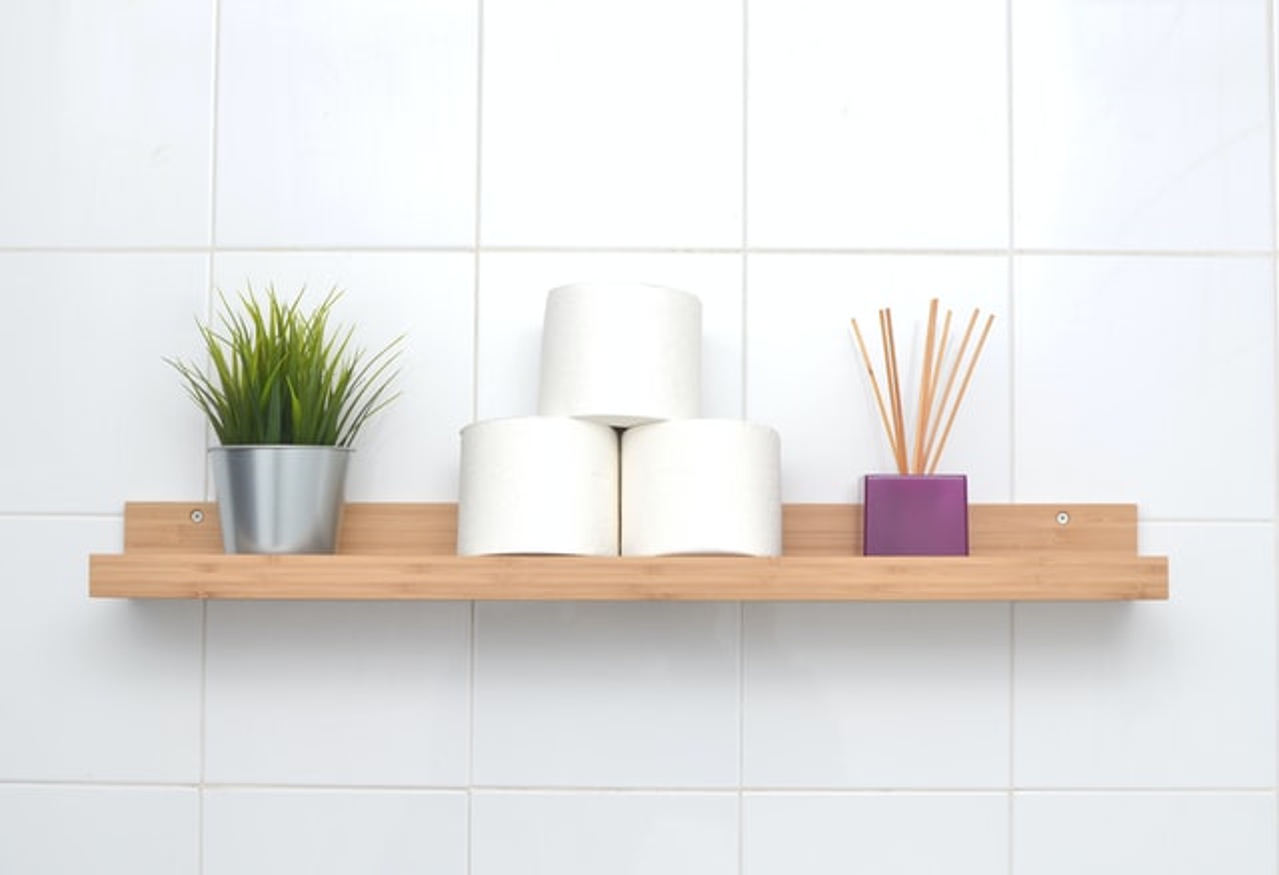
[request] Give me the range from the camera to the purple glass container. (Unit: m) Number only.
[reply] 1.35
[request] Give me the range from the camera to the bamboo reed stick near <930, 382>. (Unit: m) Number only.
[reply] 1.40
[request] Give me the range from the camera to the surface at <816, 454>. (Unit: m) Number only.
[reply] 1.43
[request] Give me the range from the camera to the reed diffuser. (Unit: m) Number only.
[reply] 1.38
[request] Give me the range from the camera to the silver metal pot. (Unit: m) Number only.
[reply] 1.34
